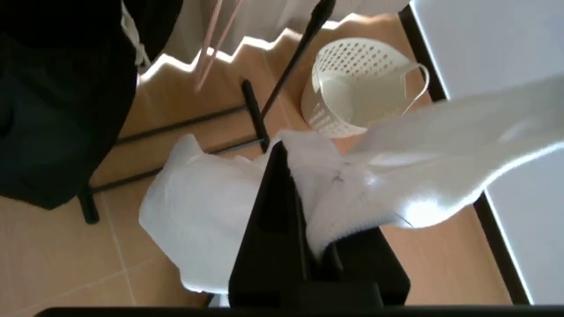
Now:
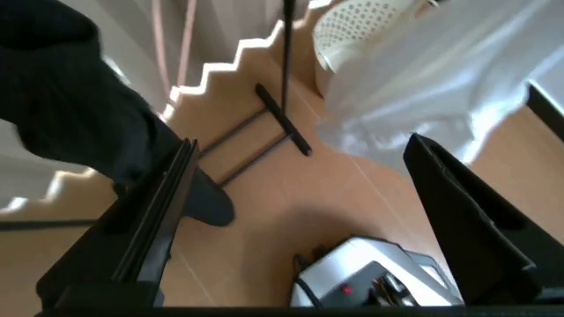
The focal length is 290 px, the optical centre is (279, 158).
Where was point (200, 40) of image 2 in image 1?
[206, 18]
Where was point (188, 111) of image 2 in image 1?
[168, 81]
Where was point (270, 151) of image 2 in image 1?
[236, 149]
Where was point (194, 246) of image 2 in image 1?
[128, 217]
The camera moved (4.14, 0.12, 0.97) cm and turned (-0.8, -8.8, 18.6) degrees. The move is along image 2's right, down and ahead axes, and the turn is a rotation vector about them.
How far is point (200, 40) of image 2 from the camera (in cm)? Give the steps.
Same point in image 1: (206, 18)
Lens distortion: small
With the camera's turn undone = (206, 18) rotated by (0.8, 8.8, -18.6) degrees = (211, 41)
Disparity in x = 211 - 200 = 11 px
Pixels from centre = 211 - 279 = -68 px
Depth = (focal length * move right - pixels from centre * move ahead) / disparity = (290 * 4.14 - (-68) * 0.97) / 11 = (1200.6 - (-65.96)) / 11 = 1266.56 / 11 = 115.1 cm
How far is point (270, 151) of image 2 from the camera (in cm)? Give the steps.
Same point in image 1: (236, 149)
Lens distortion: small
With the camera's turn undone = (236, 149) rotated by (0.8, 8.8, -18.6) degrees = (279, 152)
Disparity in x = 279 - 270 = 9 px, too small to triangulate
Estimated depth ~ 130.4 cm
